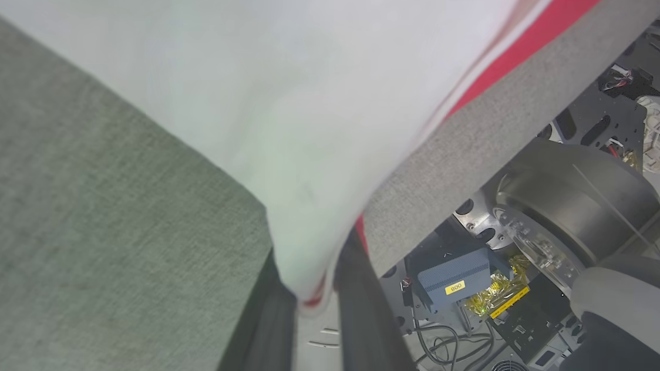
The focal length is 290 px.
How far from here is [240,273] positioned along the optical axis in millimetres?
112

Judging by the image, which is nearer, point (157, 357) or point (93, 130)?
point (93, 130)

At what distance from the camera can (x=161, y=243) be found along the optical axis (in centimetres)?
9.7

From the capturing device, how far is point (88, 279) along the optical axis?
0.096 meters

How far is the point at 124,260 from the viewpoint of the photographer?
97 millimetres

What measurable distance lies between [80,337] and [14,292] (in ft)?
0.095

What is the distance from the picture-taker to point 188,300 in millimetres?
111

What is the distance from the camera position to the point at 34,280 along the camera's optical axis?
0.301ft

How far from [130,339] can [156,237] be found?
0.170 ft

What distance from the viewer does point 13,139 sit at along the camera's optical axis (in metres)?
0.074

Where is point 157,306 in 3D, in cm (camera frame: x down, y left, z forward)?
(4.6, 6.6, 10.9)

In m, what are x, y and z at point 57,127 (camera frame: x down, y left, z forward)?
(-0.016, 0.073, 0.075)

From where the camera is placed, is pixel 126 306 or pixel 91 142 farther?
pixel 126 306

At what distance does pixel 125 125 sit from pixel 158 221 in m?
0.032

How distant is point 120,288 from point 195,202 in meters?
0.045

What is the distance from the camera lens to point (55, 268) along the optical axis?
0.092m

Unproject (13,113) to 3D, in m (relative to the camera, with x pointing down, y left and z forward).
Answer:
(-0.019, 0.082, 0.071)

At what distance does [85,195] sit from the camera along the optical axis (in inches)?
3.32

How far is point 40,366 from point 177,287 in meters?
0.068

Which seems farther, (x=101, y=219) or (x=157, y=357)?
(x=157, y=357)
